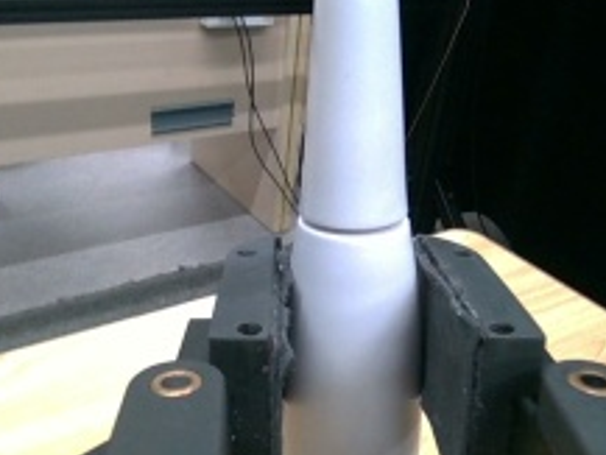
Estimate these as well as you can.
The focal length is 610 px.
| the spot at (177,110) distance from viewpoint | 1.396 m |
| nearer to lens (the white handle @ (353,339) / the spot at (90,434)) | The white handle @ (353,339) |
| real distance the spot at (85,54) to the white handle @ (353,339) | 1.270 m |
